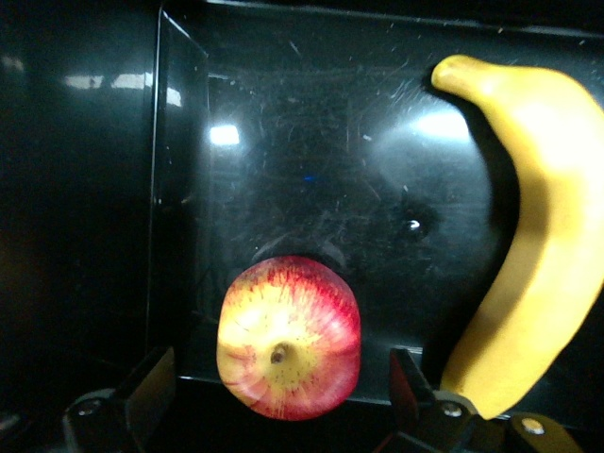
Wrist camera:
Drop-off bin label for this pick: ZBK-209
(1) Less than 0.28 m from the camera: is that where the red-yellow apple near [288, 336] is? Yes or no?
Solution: yes
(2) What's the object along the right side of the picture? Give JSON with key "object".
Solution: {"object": "banana"}
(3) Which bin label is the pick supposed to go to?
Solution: It should go to the bin labeled ZBK-209.
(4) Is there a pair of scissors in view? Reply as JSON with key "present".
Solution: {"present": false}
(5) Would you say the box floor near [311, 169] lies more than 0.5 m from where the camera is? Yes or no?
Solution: no
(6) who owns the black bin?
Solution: Can't tell from the photo.
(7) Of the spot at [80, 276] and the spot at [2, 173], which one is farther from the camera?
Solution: The spot at [80, 276] is deeper.
